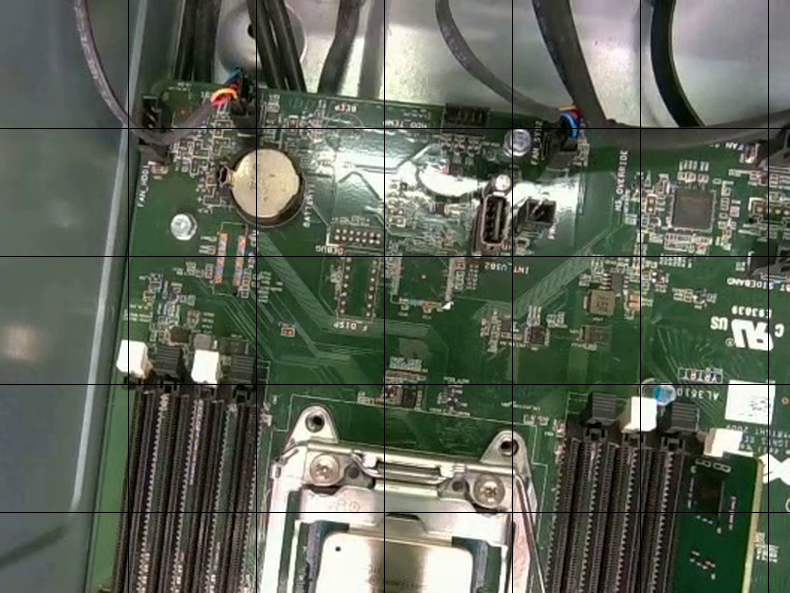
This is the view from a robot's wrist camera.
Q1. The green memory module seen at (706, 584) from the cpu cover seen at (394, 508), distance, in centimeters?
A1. Approx. 8.1 cm.

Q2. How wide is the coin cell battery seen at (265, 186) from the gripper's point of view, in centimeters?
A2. Approx. 2.1 cm.

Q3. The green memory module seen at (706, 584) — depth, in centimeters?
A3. Approx. 14.7 cm.

